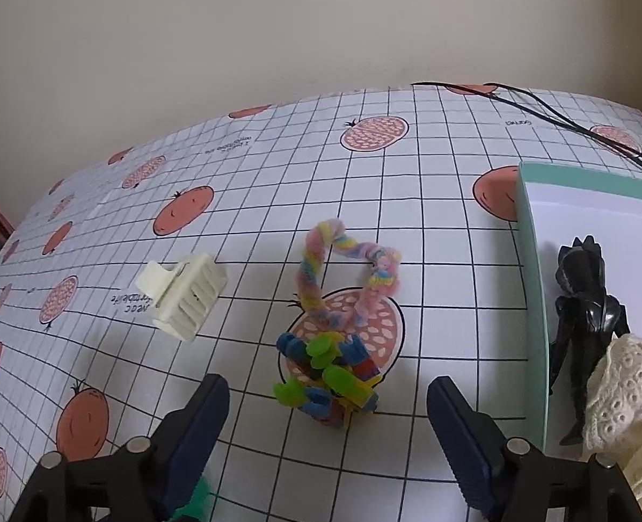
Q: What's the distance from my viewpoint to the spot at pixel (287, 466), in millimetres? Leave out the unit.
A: 131
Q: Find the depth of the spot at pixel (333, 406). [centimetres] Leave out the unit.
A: 11.7
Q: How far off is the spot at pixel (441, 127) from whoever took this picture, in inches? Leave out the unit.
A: 11.0
